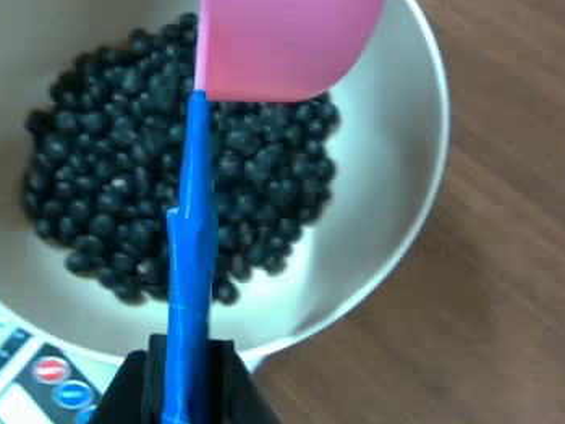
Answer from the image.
Prompt: how far away is point (266, 235) from the camera in this shot
In m, please.
Response: 0.21 m

Prompt: Depth of point (227, 248) from the viewer? In m, please.
Response: 0.20 m

Prompt: the camera and point (39, 190) less than 0.4 m apart? (yes/no)
Response: yes

